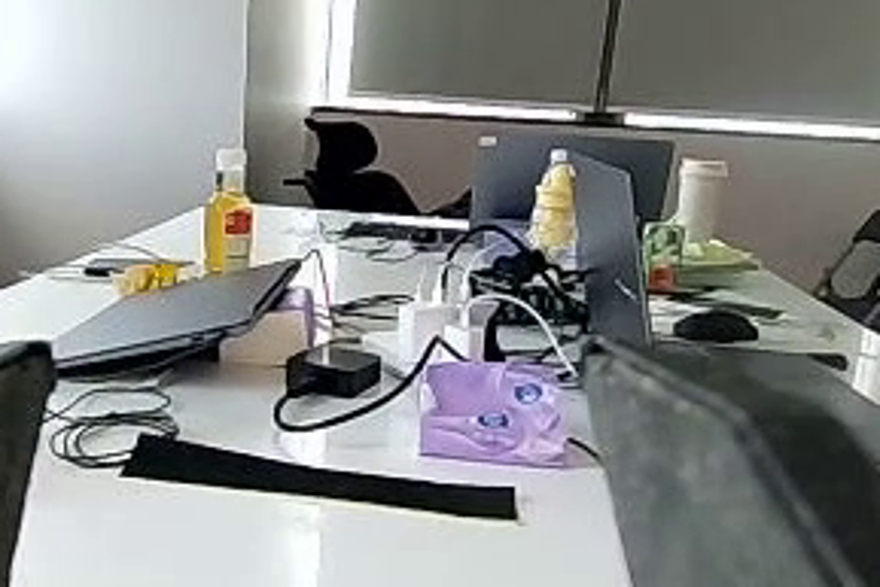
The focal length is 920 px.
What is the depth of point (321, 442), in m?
0.757
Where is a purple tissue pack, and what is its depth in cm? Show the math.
Pixel: (485, 412)
Edges: (424, 415), (561, 415)
Apparent size = 561 - 424 = 137 px
Real size ≈ 10.9 cm
Distance = focal length × real size / apparent size = 920 × 10.9 / 137 = 73.2 cm
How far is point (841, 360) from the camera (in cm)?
108.5
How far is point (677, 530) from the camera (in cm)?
8.0
